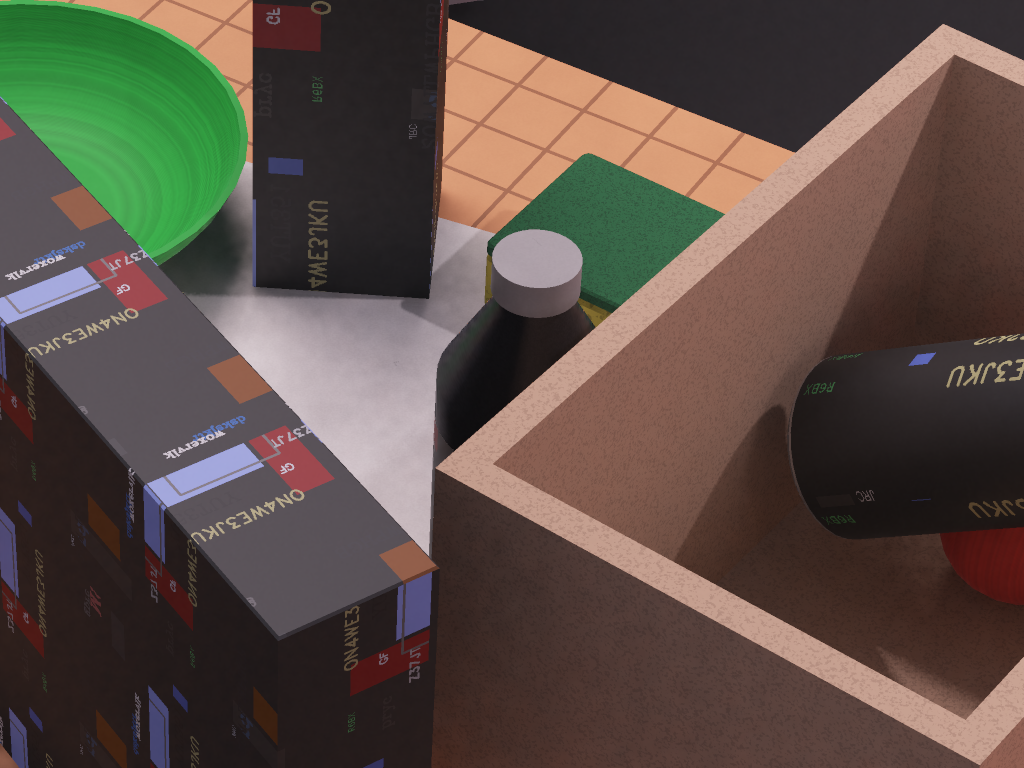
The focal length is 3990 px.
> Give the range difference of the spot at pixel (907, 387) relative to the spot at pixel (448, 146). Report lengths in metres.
-0.27 m.
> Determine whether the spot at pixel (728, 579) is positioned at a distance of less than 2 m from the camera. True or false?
True.
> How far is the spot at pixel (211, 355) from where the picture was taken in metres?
1.22 m.
